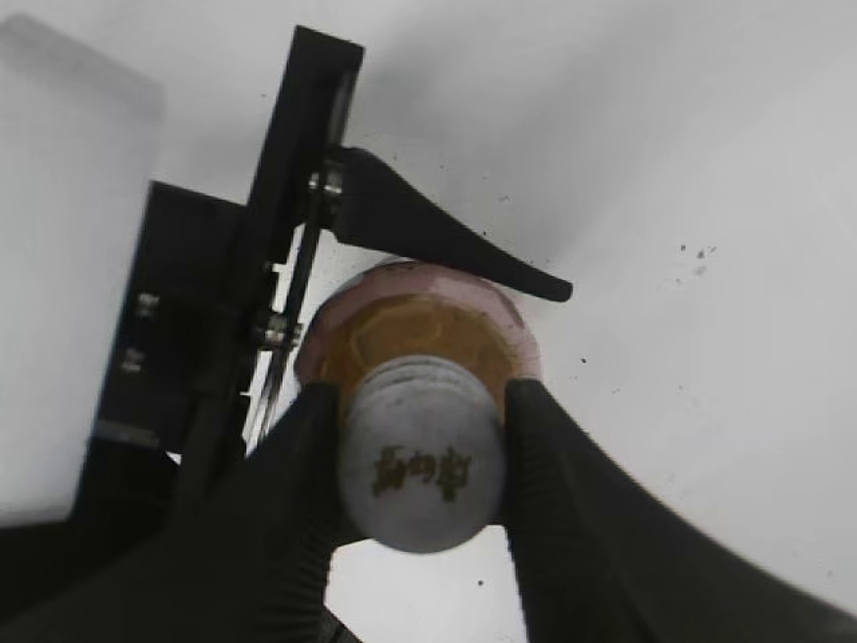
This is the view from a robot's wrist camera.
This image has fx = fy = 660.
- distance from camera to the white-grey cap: 11.0 cm
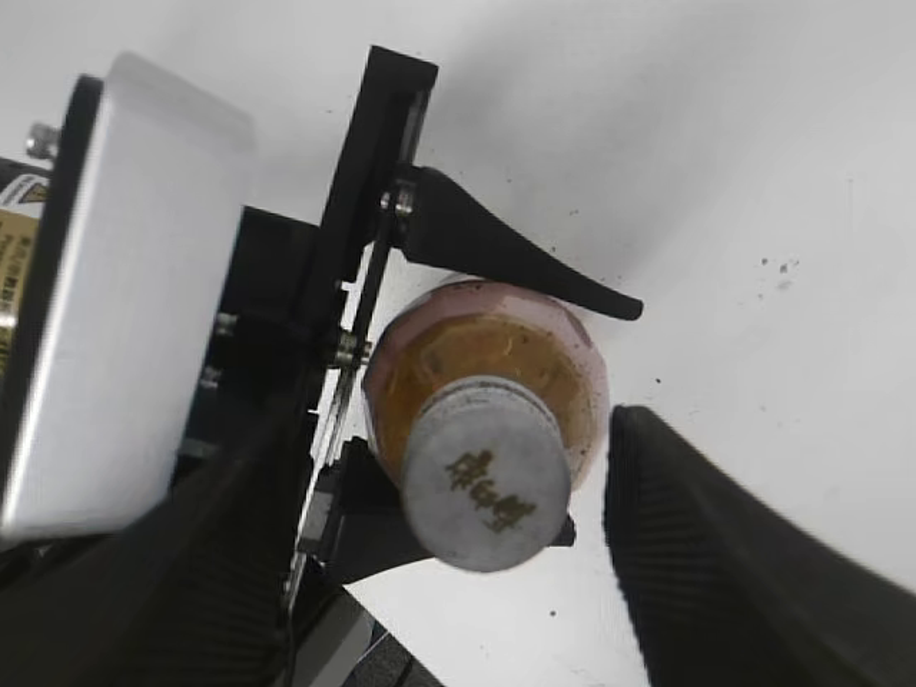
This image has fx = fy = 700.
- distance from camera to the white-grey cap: 12.5 cm
